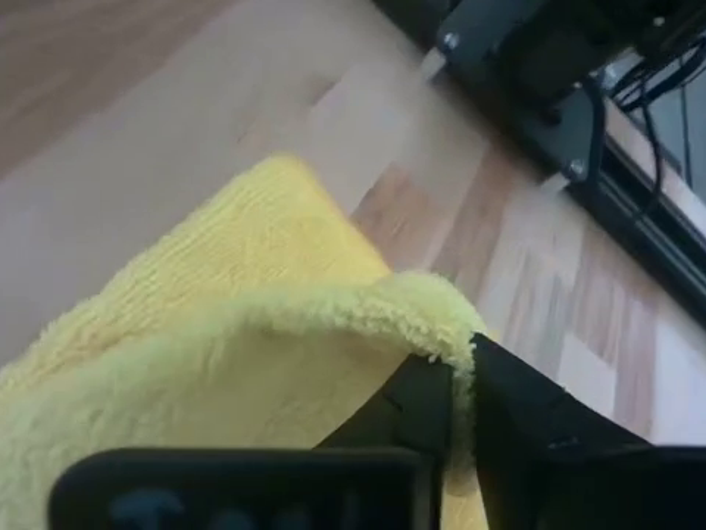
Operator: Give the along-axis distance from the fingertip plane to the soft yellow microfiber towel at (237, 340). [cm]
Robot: 1.7
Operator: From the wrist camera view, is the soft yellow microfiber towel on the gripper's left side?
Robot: Yes.
